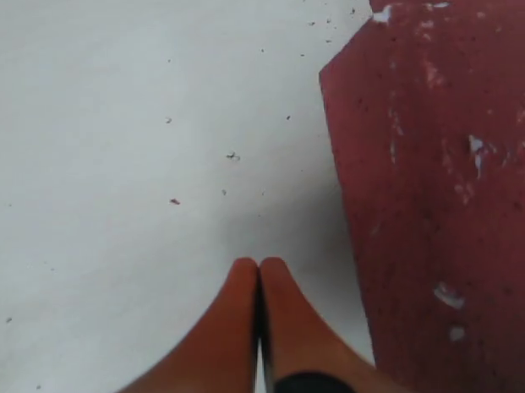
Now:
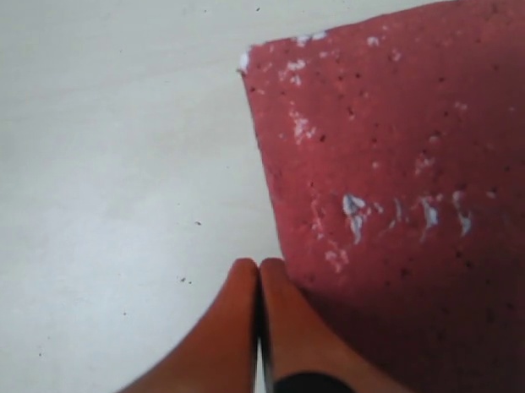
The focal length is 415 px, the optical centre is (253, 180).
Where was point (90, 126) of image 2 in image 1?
out of view
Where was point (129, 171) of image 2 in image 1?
out of view
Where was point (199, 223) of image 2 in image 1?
out of view
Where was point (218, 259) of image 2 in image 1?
out of view
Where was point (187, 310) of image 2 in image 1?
out of view
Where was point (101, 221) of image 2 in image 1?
out of view
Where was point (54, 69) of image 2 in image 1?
out of view
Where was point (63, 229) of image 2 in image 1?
out of view
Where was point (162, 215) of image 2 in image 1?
out of view
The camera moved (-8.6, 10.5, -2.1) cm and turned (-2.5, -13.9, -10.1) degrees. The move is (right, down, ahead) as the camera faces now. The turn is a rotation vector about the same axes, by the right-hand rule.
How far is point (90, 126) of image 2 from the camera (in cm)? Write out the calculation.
In image 1: out of view, so can't triangulate
Depth by eye ≈ 20.9 cm
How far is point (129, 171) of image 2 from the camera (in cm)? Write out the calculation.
In image 1: out of view, so can't triangulate
Depth by eye ≈ 20.6 cm
